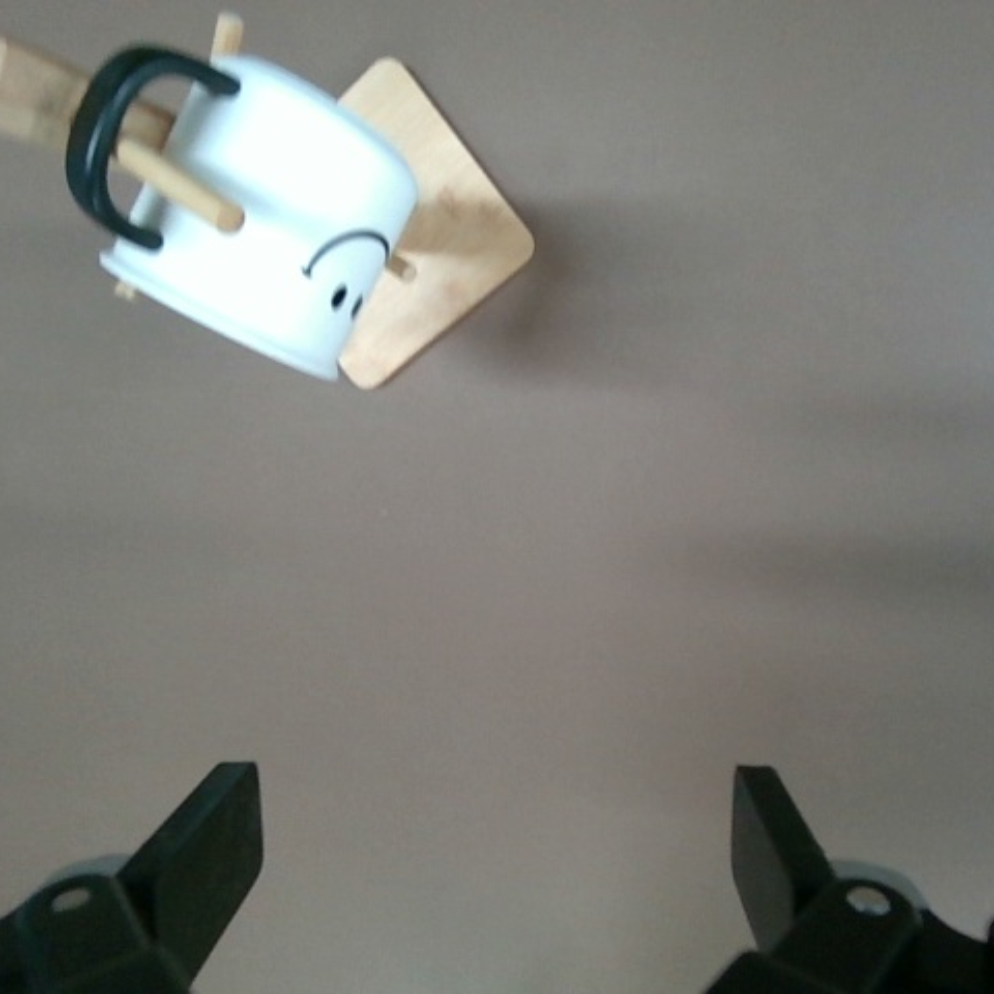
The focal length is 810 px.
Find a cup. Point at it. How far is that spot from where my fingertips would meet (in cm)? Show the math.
Where the fingertips would meet: at (496, 809), depth ≈ 16.4 cm
Cup: at (326, 191), depth ≈ 27.8 cm
Forward = object depth - fingertip depth = 27.8 - 16.4 = 11.4 cm
Right of the fingertips ≈ -6.7 cm
Down from the fingertips ≈ -17.2 cm
Distance = √(forward² + right² + down²) = √(11.4² + (-6.7)² + (-17.2)²) = 21.7 cm
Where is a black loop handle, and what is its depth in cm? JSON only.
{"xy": [119, 81], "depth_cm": 23.9}
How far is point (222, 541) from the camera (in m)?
0.621
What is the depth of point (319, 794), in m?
0.649
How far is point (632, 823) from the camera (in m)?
0.610
